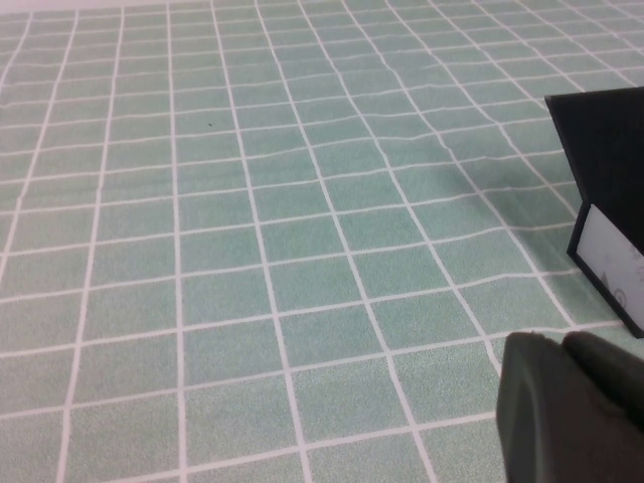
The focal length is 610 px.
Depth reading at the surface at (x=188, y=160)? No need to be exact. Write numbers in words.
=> forty-five centimetres
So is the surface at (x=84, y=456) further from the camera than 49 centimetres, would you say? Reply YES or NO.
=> NO
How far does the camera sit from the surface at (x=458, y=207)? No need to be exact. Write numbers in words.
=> thirty-nine centimetres
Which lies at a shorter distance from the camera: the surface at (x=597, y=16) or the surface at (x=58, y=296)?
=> the surface at (x=58, y=296)
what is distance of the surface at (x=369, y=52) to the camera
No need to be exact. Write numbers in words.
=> fifty-eight centimetres
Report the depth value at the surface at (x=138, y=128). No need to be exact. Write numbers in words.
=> forty-nine centimetres
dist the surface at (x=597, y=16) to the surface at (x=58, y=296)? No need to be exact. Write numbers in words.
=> fifty-eight centimetres
